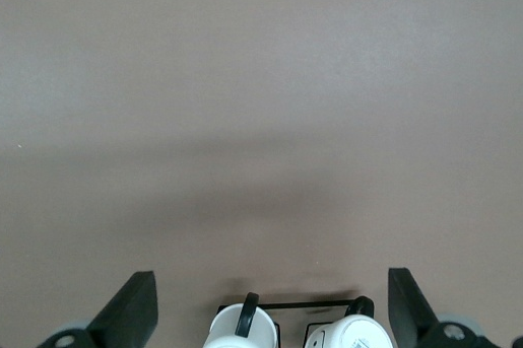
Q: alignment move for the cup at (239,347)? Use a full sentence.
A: The planar move that aligns the end effector with the cup at (239,347) is 2.2 inches to the left and 8.8 inches down.
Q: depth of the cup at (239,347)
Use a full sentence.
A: In camera coordinates, the cup at (239,347) has a depth of 17.9 inches.
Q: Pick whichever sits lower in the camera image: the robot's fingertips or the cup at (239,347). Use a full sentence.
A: In the camera image, the cup at (239,347) appears lower than the robot's fingertips.
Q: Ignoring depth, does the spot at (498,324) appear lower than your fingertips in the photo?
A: Yes.
